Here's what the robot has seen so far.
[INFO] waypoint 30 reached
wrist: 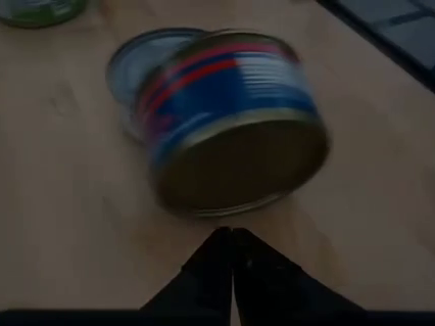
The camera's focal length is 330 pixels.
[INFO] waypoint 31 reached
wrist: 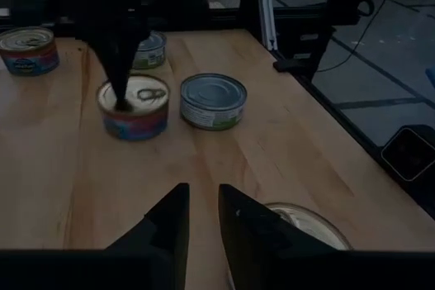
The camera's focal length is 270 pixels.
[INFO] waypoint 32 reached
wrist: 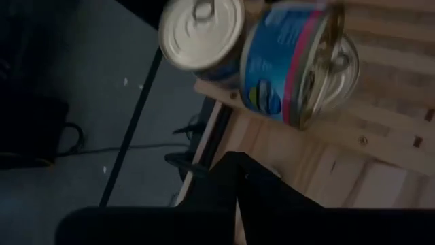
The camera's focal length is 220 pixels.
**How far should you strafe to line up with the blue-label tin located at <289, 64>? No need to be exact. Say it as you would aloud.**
right three centimetres

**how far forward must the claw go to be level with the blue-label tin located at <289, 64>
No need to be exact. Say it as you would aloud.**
three centimetres

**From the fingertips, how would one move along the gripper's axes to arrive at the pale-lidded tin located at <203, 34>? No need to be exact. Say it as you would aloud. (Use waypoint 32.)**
left three centimetres, up six centimetres, forward eleven centimetres

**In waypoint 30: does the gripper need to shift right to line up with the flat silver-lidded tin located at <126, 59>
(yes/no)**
no

